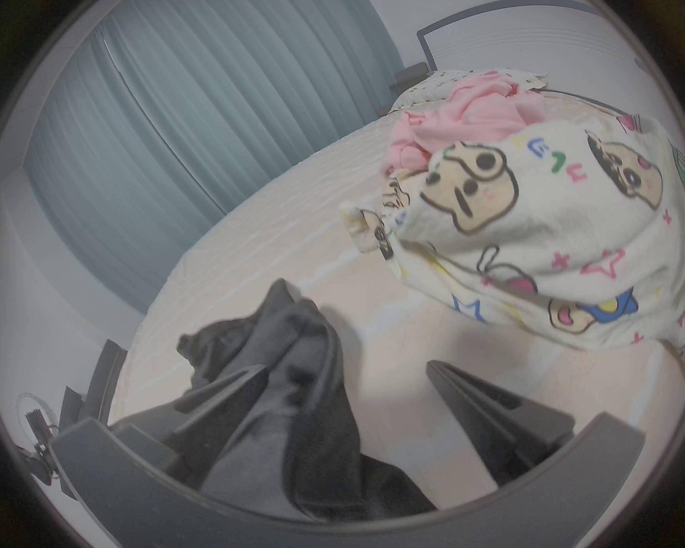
How far is the spot at [297, 203] from me, looking through this camera in millimeters?
Answer: 359mm
What is the distance between the camera and the spot at [457, 220] in millimeters?
Answer: 69mm
Can you tell if the spot at [384, 107] is more than 500mm away from the camera?
Answer: yes
Depth to the spot at [320, 225], please. [millimeters]
Answer: 240mm
Tell me the depth offset from the spot at [414, 262] to the spot at [251, 144]. [millimeters]
Answer: 869mm
Can you tell how far the spot at [199, 182] is from the camera in millimeters?
Answer: 1003mm
